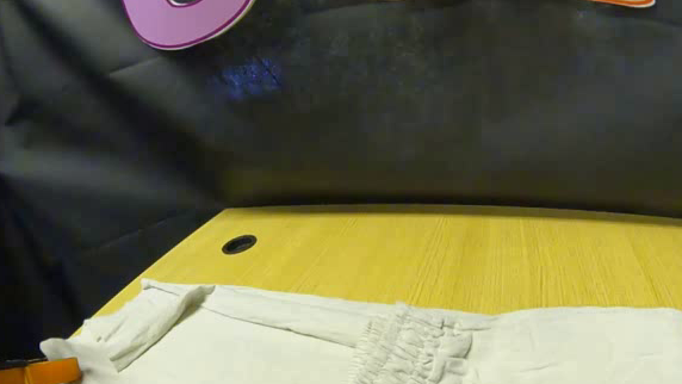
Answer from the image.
Seen from the camera, pixel column 324, row 283 lies at a depth of 16.7 inches.
Seen from the camera, pixel column 392, row 317 lies at a depth of 11.3 inches.
Seen from the camera, pixel column 348, row 162 lies at a depth of 21.4 inches.
Seen from the camera, pixel column 234, row 191 lies at a depth of 24.9 inches.
Seen from the camera, pixel column 651, row 110 lies at a depth of 13.9 inches.
Seen from the camera, pixel column 276, row 113 lies at a depth of 20.7 inches.
